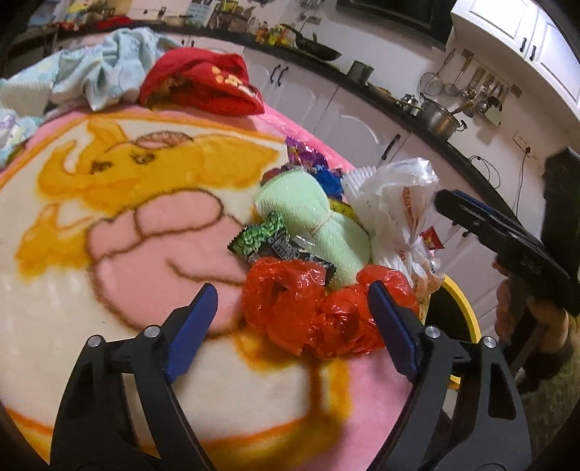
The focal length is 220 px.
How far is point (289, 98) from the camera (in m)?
1.053
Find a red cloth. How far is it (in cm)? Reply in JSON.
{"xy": [220, 89], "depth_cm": 30.5}
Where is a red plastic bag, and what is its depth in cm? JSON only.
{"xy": [282, 293], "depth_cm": 11.9}
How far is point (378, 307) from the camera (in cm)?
10.2
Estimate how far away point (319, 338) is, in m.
0.119
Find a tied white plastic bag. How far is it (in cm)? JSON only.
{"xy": [391, 198], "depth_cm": 17.0}
